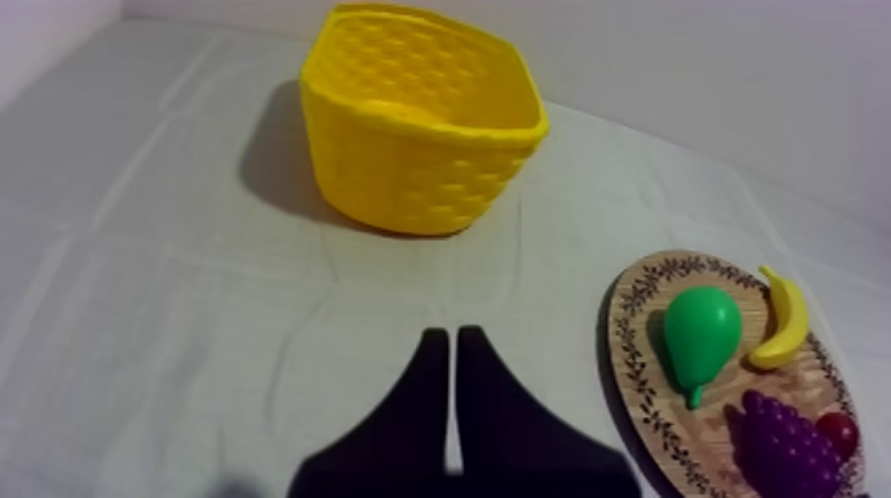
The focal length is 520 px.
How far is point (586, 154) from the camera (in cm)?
64.3
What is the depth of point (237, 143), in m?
0.456
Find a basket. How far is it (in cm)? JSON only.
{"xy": [424, 57], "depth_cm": 51.9}
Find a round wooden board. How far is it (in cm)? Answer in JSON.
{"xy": [684, 436], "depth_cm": 33.4}
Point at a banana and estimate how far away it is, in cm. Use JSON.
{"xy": [772, 355], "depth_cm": 40.7}
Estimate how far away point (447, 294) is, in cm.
38.8
